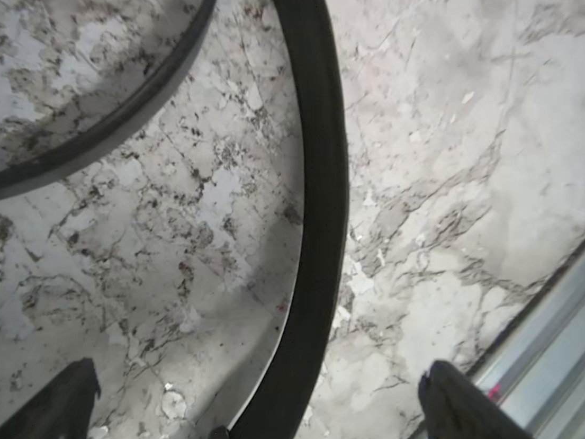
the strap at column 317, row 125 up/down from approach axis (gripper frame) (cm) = up: 3.7
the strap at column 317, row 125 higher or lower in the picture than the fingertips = higher
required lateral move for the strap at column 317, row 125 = right
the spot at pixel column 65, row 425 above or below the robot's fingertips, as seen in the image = below
